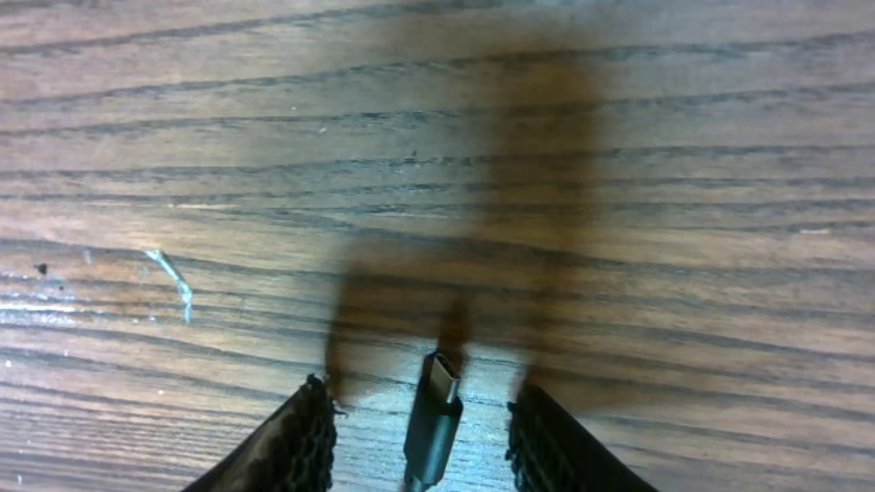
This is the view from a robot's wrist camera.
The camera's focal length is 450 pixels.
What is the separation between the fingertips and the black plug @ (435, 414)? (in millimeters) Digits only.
2
